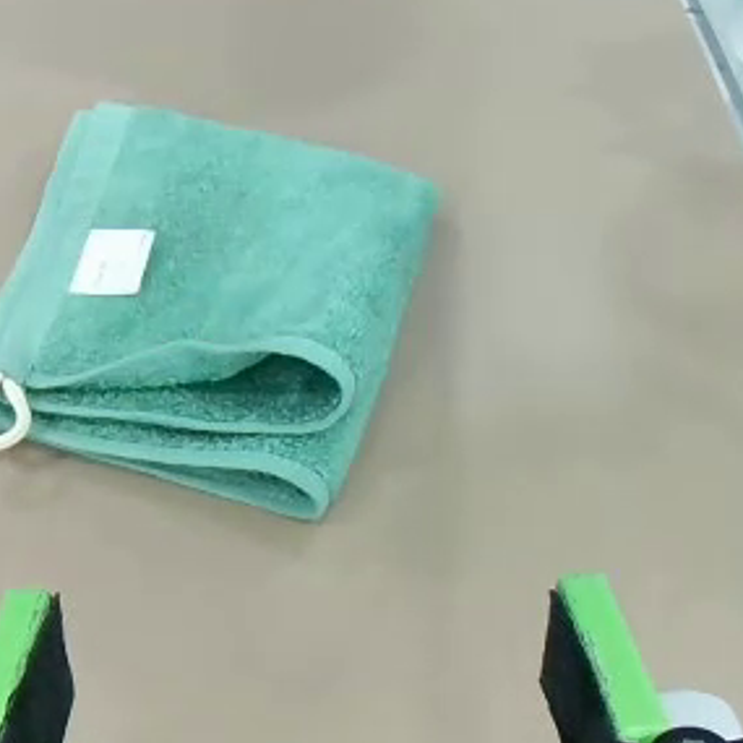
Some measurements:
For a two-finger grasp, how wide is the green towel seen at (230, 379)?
Approx. 16.6 centimeters.
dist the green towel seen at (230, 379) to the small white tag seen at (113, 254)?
Approx. 7.8 centimeters.
